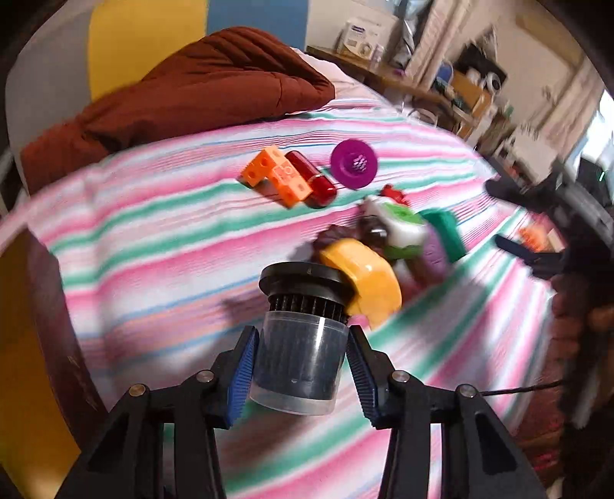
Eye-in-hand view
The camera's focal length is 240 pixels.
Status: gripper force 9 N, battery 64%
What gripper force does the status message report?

The reported gripper force is 9 N.

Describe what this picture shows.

A gripper is around a clear container with a black lid, above a striped bed covering scattered with small colorful objects, with a cluttered room behind.

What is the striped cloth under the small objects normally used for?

It is normally used to cover a bed.

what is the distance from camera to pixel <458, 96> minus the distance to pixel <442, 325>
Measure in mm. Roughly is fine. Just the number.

898

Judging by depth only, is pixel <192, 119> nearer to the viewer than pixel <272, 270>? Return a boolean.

False

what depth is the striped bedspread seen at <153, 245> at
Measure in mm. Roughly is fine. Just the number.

165

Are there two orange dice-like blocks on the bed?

Yes, there are.

